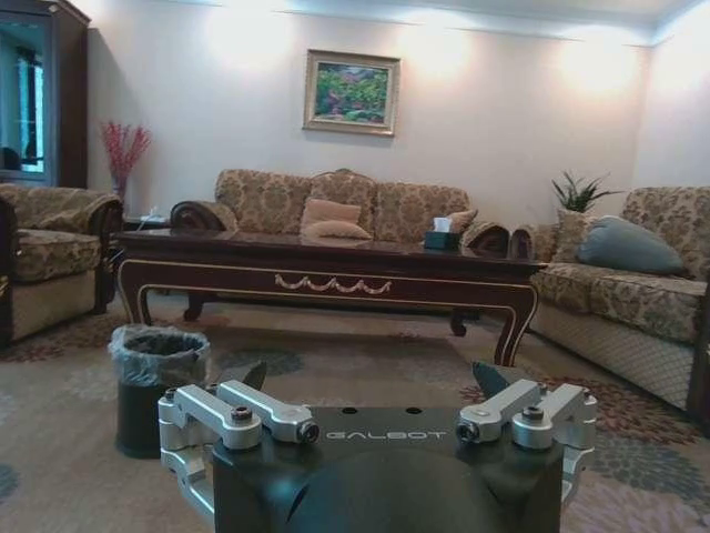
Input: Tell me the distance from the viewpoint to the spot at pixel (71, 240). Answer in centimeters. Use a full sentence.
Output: Measured from the camera, the spot at pixel (71, 240) is 197 cm away.
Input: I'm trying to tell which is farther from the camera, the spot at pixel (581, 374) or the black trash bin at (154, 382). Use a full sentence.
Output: Ranking the spot at pixel (581, 374) and the black trash bin at (154, 382) by depth, the farther comes out as the spot at pixel (581, 374).
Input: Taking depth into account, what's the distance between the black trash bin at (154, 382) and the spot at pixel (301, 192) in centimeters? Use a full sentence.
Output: In the real scene, the black trash bin at (154, 382) and the spot at pixel (301, 192) are separated by 264 cm, point to point.
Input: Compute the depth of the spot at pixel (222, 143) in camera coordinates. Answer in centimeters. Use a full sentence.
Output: From where the picture was taken, the spot at pixel (222, 143) is about 371 cm away.
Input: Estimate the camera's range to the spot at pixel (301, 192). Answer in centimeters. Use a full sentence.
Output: From the lens, the spot at pixel (301, 192) is about 351 cm away.
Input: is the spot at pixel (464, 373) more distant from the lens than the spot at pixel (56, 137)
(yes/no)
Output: no
